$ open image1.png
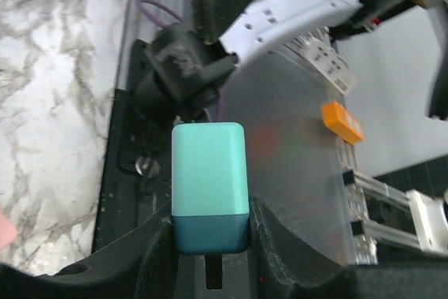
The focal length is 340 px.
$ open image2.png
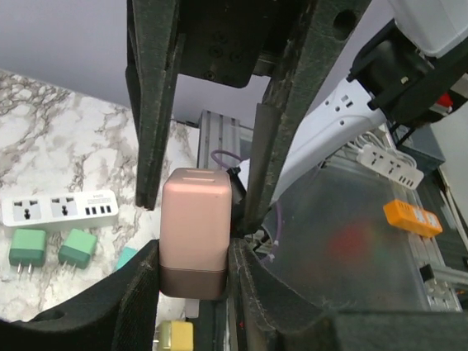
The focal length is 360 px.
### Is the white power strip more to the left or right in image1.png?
right

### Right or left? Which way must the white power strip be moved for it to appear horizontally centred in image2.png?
right

